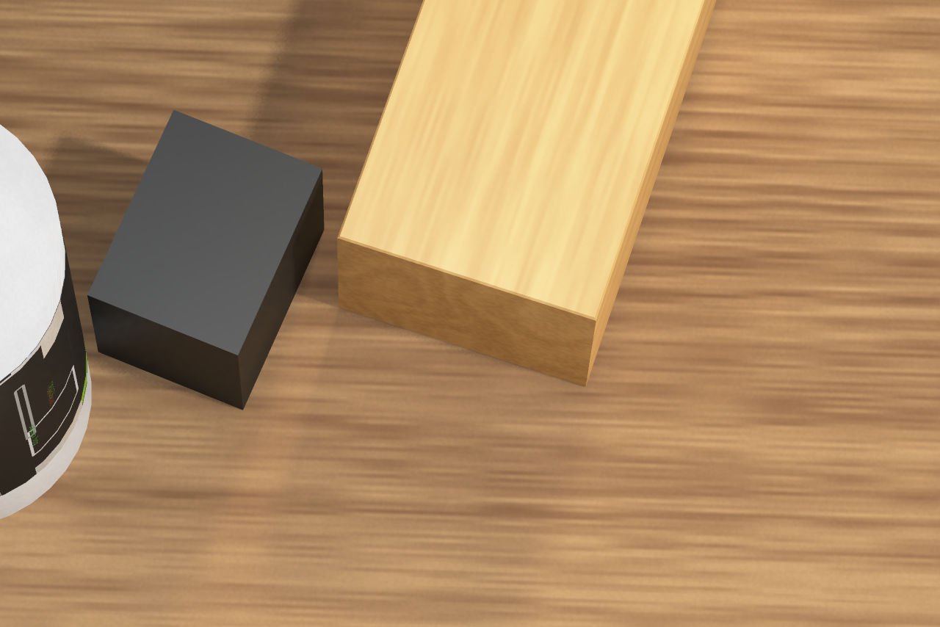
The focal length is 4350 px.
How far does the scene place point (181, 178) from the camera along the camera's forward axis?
2.754 ft

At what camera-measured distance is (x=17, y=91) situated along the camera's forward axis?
2.895 ft

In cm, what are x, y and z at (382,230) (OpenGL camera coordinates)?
(-1.7, 1.6, -83.0)

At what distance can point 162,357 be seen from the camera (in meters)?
0.850

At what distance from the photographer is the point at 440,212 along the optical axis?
83.1 cm

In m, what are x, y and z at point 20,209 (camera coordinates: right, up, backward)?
(-0.079, 0.018, -0.764)

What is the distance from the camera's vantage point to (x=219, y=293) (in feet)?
2.731

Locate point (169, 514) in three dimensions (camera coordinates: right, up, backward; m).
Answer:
(-0.059, -0.039, -0.855)

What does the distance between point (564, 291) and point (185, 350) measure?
75mm

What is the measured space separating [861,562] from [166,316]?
14.5cm

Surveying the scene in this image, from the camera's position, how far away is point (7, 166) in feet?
2.515

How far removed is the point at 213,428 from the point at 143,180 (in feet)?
0.178

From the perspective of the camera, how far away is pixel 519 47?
33.15 inches

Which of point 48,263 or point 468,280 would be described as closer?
point 48,263

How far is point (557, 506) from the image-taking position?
33.74 inches

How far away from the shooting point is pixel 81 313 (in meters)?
0.868

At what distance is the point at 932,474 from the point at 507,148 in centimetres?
10.9

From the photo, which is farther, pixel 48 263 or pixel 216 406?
pixel 216 406

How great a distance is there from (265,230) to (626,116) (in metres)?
0.073

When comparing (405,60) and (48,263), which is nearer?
(48,263)

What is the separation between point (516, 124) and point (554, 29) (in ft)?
0.070
